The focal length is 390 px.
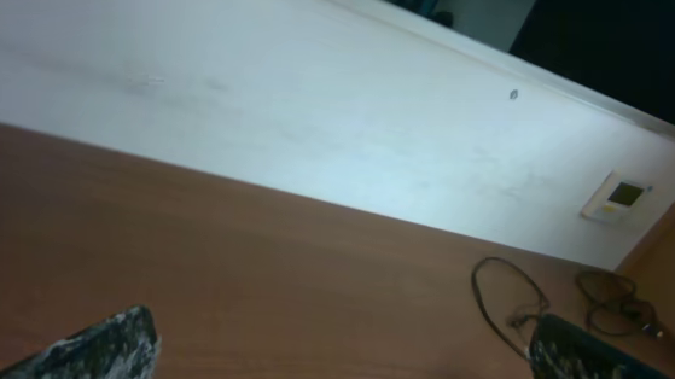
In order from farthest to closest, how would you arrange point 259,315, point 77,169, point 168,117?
point 168,117
point 77,169
point 259,315

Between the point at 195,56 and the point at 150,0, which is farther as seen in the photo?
the point at 195,56

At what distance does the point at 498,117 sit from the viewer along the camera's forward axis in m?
0.758

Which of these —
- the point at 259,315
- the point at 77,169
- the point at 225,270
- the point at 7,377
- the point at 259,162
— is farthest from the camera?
the point at 259,162

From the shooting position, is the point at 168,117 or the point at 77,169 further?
the point at 168,117

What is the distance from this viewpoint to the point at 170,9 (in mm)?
592

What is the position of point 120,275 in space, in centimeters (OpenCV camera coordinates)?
(-26.4, 10.5, 48.2)

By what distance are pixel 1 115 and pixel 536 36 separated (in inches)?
36.15

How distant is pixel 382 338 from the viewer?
549 mm

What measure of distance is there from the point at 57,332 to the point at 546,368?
1.529ft

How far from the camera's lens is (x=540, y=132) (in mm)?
790

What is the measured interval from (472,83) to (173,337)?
2.055 ft

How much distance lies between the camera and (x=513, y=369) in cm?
59.2

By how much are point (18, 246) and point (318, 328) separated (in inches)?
14.59

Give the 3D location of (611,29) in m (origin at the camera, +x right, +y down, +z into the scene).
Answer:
(0.512, -0.299, 0.708)

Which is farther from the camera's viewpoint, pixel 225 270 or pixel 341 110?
pixel 341 110

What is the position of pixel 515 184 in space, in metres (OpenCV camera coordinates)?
(0.393, -0.012, 0.852)

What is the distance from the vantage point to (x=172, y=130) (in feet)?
2.274

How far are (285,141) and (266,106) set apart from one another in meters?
0.075

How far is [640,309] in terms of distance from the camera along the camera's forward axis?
925 millimetres

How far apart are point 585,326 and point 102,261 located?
86.3 cm

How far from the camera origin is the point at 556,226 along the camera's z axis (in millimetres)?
937

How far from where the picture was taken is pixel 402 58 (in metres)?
0.675
